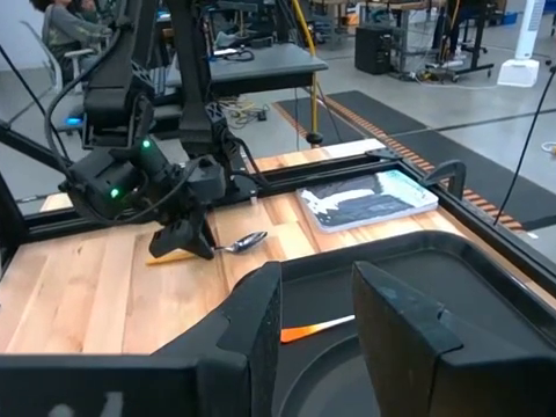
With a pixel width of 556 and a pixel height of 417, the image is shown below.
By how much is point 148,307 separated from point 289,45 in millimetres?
1170

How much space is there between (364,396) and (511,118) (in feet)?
12.690

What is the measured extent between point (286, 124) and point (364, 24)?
2.310m

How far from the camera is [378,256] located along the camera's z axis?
21.74 inches

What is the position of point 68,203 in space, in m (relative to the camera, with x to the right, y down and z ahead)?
(-0.423, -0.010, 0.760)

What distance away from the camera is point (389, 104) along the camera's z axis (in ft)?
13.148

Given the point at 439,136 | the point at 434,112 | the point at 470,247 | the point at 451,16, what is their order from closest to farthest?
the point at 470,247
the point at 439,136
the point at 434,112
the point at 451,16

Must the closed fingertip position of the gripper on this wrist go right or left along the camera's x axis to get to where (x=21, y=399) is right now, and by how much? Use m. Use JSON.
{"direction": "left", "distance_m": 0.037}

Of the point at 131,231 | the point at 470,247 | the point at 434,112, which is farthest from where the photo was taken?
the point at 434,112

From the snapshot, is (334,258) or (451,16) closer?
(334,258)

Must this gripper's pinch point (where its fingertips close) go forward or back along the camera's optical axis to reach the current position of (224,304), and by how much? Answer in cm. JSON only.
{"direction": "back", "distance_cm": 3.1}

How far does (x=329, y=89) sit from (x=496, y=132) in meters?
2.097

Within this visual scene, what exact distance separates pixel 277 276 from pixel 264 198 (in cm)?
63.5

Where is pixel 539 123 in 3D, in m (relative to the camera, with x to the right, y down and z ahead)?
(2.388, -0.778, 3.343)

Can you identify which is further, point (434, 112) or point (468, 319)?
point (434, 112)

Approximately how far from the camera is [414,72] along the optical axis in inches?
189.12

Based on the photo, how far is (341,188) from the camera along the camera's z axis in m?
0.729

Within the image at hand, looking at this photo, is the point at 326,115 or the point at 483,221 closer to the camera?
the point at 483,221

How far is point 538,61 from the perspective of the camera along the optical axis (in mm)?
4313

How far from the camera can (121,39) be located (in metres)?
0.445

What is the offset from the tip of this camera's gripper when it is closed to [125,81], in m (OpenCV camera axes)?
(-0.188, -0.165, 0.324)

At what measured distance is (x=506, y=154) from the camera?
2.824m

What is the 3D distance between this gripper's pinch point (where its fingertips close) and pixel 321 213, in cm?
55.0

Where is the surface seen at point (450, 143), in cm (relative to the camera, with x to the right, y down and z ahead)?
(142.1, -54.0, 305.0)

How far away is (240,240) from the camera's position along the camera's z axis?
607mm

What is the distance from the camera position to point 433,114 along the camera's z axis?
3678 millimetres

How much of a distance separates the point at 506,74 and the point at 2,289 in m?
5.294
